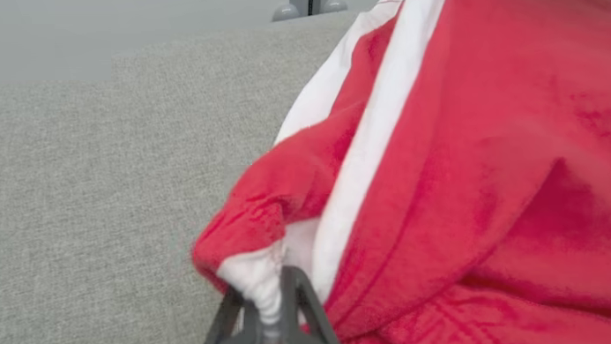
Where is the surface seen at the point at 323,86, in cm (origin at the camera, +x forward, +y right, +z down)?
(23.2, 0.9, -4.2)

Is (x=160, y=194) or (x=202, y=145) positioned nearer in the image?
(x=160, y=194)

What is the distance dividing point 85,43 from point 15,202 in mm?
479

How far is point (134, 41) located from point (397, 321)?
60.1cm

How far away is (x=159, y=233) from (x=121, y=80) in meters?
0.138

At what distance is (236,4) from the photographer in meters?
0.635

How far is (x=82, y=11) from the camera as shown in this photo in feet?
1.864

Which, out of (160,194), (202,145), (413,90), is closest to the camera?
(413,90)

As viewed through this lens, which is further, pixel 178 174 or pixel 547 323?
pixel 178 174

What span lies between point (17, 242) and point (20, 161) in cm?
5.6

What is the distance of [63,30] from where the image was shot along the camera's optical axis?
1.879 ft

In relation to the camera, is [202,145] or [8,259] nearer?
[8,259]

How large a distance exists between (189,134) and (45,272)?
0.095 meters

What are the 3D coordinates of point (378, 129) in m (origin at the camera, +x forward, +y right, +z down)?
(0.139, 0.022, -0.013)

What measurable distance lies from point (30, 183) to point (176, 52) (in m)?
0.145

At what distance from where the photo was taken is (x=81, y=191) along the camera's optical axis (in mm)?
185

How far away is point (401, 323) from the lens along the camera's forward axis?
0.352 feet

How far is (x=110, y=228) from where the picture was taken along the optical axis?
0.169 metres

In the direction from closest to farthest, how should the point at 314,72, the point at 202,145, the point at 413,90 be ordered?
the point at 413,90, the point at 202,145, the point at 314,72

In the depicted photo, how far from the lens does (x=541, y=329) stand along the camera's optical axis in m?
0.107

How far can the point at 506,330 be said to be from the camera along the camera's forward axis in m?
0.104

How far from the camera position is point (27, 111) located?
0.240 meters

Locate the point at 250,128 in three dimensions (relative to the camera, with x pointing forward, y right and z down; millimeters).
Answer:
(222, -27, -21)
